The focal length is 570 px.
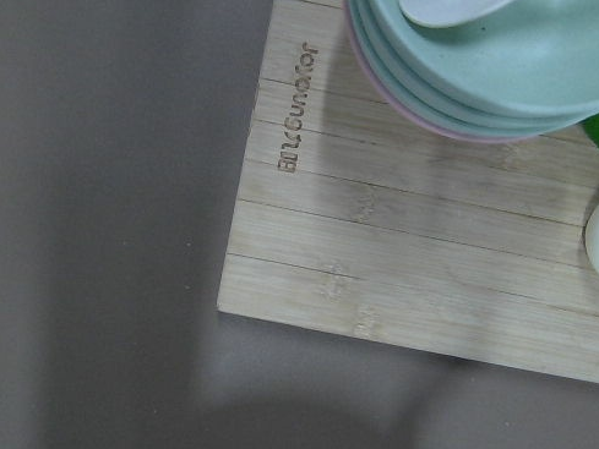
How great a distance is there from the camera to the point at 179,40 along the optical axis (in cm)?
32.5

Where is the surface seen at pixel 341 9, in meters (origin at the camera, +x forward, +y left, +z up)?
(0.311, -0.022, 0.117)

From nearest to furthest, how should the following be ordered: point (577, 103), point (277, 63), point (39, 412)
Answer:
point (577, 103), point (277, 63), point (39, 412)

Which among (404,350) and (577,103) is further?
(404,350)

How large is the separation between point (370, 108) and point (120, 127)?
142 mm

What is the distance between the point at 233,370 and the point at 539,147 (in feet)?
0.706

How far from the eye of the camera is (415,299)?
31.8 centimetres

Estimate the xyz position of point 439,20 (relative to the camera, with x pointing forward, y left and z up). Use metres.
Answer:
(0.246, -0.060, 0.087)

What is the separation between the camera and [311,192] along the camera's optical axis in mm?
314

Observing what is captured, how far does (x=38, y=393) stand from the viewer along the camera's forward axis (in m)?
0.332

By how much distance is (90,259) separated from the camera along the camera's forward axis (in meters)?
0.329

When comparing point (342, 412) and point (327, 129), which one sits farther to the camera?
point (342, 412)

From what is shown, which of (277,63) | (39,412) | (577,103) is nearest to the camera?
(577,103)

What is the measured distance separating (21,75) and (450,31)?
0.236 m

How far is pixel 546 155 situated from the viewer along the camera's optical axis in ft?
1.035

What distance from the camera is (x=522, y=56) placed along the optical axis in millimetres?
253

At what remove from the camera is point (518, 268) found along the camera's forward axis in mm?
318

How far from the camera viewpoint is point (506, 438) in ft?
1.102

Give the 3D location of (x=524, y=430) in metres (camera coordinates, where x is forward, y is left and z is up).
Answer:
(0.336, -0.135, -0.123)

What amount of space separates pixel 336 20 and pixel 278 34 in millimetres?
32

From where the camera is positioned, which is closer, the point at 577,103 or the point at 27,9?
the point at 577,103

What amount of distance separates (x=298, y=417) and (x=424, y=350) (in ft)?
0.279

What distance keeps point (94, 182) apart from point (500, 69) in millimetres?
224
